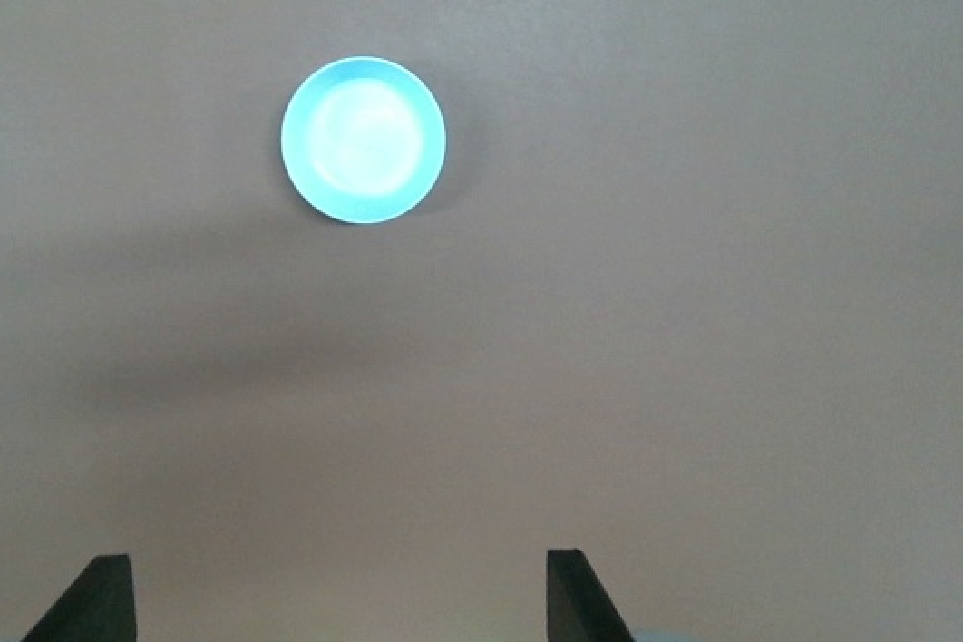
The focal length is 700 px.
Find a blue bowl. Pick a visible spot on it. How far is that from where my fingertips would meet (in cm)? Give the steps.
Where the fingertips would meet: pixel (341, 563), depth ≈ 16.4 cm
Blue bowl: pixel (361, 140), depth ≈ 54.4 cm
Ahead = object depth - fingertip depth = 54.4 - 16.4 = 38.0 cm
Right of the fingertips ≈ -0.9 cm
Down from the fingertips ≈ -18.9 cm
Distance = sqrt(ahead^2 + right^2 + down^2) = sqrt(38.0^2 + (-0.9)^2 + (-18.9)^2) = 42.5 cm
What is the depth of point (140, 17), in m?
0.524
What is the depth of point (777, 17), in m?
0.521
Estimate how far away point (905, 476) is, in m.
0.626
